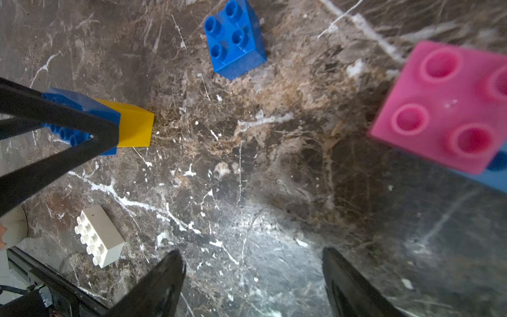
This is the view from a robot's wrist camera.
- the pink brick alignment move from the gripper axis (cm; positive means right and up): [6.0, 7.6]
